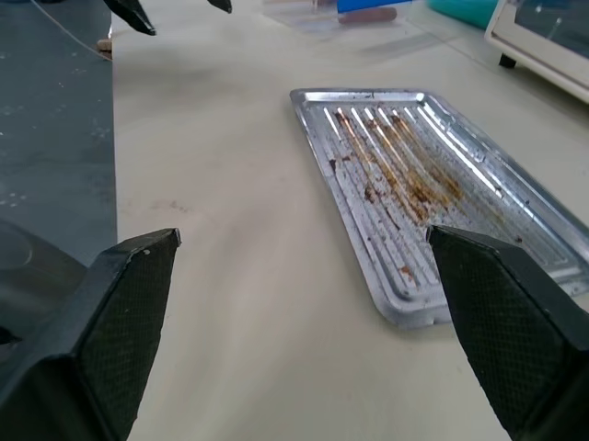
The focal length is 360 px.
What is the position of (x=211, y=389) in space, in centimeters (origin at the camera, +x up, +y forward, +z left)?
(-6.6, 13.9, 2.9)

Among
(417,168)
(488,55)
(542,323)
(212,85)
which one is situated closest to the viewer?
(542,323)

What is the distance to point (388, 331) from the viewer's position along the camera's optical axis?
162mm

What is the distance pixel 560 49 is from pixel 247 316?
0.364 m

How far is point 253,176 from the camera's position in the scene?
237 millimetres

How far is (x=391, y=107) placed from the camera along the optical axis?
0.308 metres

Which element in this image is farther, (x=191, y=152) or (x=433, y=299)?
(x=191, y=152)

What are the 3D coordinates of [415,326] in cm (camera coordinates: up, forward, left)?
(-4.8, 15.8, -5.6)

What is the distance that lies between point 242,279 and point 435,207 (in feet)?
0.417

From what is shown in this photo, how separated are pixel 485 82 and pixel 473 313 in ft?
1.247

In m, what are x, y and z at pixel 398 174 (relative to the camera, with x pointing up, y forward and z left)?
(0.030, 0.244, -0.075)

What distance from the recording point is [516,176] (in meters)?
0.240

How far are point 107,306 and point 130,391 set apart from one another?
0.063 feet

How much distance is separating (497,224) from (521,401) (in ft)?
0.564

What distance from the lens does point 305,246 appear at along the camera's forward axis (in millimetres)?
195

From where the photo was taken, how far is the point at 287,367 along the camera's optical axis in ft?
0.482

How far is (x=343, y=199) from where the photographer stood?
0.218 meters

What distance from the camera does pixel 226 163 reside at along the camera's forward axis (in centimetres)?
24.6

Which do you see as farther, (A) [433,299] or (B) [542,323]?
(A) [433,299]

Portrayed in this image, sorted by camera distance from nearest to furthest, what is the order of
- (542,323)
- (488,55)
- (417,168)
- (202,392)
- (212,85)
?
(542,323) < (202,392) < (417,168) < (212,85) < (488,55)

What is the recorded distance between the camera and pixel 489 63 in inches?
16.37

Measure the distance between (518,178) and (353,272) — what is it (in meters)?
0.142

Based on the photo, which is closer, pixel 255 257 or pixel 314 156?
pixel 255 257
